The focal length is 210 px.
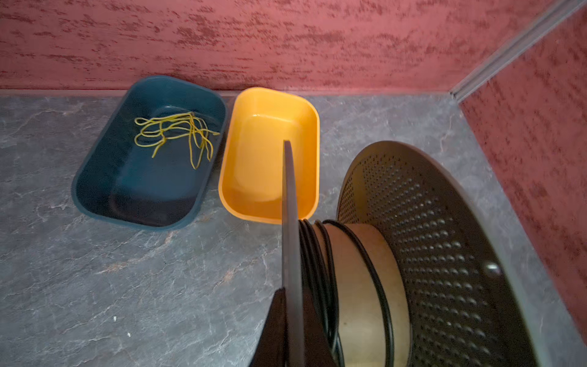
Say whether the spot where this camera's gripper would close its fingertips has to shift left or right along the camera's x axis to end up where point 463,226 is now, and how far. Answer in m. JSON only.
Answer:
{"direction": "right", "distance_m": 0.067}

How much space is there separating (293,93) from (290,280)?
496 millimetres

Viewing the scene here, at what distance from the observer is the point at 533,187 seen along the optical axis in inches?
21.49

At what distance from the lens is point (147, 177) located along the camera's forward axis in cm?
35.7

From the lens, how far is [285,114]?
44.0 centimetres

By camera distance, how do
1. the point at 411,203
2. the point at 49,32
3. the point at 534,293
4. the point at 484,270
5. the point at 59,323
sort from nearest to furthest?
the point at 484,270 → the point at 411,203 → the point at 59,323 → the point at 49,32 → the point at 534,293

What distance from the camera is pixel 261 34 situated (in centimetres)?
38.1

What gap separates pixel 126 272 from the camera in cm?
31.1

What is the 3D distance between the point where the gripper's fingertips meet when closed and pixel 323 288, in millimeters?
19

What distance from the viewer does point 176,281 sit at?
321 mm

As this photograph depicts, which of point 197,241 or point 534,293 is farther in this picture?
point 534,293

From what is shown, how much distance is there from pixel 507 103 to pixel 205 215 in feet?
2.71

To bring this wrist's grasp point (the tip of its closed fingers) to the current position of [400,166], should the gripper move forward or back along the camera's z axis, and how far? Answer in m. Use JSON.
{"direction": "forward", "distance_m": 0.021}

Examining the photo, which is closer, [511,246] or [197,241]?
[197,241]

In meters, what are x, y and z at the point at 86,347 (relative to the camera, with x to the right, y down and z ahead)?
(-0.272, 0.205, 0.273)

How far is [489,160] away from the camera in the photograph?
632 millimetres

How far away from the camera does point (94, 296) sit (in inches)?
11.54

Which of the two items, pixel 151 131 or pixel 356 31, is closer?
pixel 151 131

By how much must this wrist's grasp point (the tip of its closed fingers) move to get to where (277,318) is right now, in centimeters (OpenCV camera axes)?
(-0.4, -0.5, -2.0)

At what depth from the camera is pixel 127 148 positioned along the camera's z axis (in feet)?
1.16

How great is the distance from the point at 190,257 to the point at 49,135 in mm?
313

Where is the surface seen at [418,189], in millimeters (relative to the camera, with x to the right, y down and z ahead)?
(64, 4, 103)

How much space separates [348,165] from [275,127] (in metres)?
0.18

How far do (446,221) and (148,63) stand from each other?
505mm

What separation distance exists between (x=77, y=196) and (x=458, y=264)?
39.9 cm

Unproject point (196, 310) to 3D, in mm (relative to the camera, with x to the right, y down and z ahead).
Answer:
(-144, 183, 314)

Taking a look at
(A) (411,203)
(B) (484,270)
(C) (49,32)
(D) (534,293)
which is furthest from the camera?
(D) (534,293)
